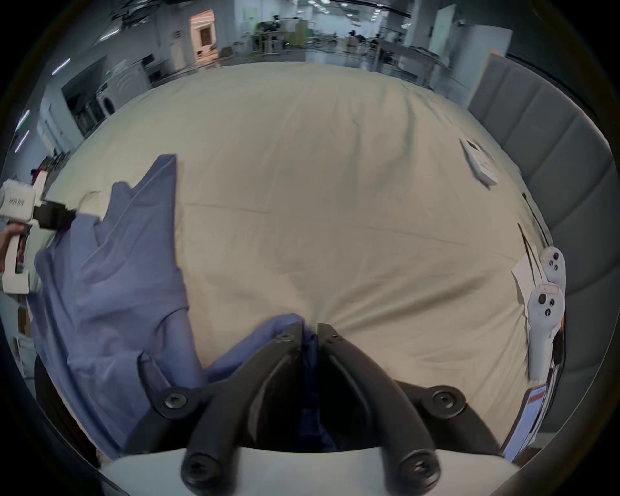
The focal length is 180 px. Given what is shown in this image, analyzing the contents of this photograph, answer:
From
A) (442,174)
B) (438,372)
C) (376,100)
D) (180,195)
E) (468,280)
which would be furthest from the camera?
(376,100)

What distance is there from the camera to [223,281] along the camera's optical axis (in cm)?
11.3

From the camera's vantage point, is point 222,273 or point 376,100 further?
point 376,100

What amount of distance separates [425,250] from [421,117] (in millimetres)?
321

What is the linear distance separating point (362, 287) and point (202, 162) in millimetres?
198

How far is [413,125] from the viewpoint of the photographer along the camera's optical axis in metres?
0.233

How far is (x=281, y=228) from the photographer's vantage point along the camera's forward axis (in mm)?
133

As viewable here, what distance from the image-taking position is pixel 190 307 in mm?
104

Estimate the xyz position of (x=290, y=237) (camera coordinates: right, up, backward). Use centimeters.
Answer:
(-1.4, 0.8, -13.1)

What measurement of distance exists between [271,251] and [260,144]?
0.131 metres

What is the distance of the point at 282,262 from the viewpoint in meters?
0.124

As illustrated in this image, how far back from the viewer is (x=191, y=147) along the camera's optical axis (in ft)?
0.578

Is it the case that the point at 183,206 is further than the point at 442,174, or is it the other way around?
the point at 442,174

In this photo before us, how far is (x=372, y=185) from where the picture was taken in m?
0.158

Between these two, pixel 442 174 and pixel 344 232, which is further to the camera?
pixel 442 174

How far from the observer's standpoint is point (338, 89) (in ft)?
0.919

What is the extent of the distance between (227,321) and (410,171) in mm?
221

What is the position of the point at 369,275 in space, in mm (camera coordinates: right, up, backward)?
(41, -19, -122)

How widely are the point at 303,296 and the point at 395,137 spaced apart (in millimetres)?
236

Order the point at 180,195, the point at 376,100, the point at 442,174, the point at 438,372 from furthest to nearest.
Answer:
1. the point at 376,100
2. the point at 442,174
3. the point at 180,195
4. the point at 438,372

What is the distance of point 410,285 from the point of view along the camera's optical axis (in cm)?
12.0

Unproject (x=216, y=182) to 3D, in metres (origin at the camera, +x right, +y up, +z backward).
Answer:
(-0.087, 0.061, -0.150)

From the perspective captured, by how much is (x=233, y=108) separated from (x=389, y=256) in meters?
0.312
